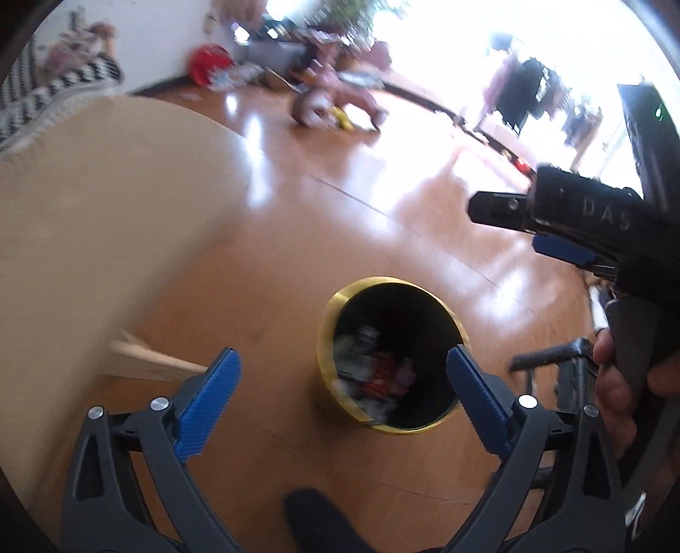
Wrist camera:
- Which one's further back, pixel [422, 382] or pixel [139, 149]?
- Pixel [422, 382].
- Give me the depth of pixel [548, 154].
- Roughly 202.9 centimeters.
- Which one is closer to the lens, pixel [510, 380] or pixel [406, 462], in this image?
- That would be pixel [406, 462].
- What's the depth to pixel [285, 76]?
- It's 168.3 centimeters away.
